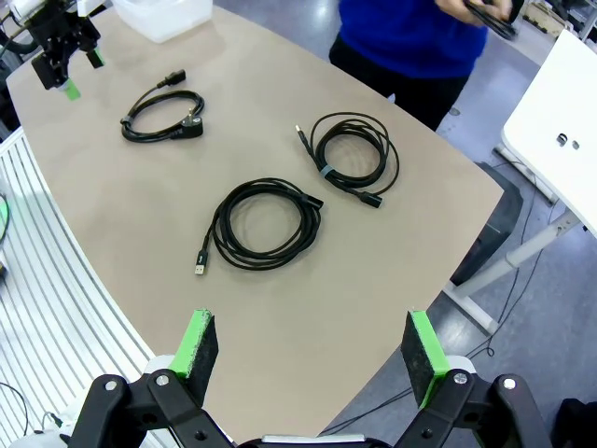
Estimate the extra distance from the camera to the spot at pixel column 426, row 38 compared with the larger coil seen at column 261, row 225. Close to 11.8 cm.
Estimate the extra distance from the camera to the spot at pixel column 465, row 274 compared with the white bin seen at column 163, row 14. Close to 67.7 cm.
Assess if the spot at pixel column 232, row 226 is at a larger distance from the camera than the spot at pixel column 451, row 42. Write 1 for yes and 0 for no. 0
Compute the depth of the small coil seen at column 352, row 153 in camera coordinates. I'd estimate 55.6 cm.
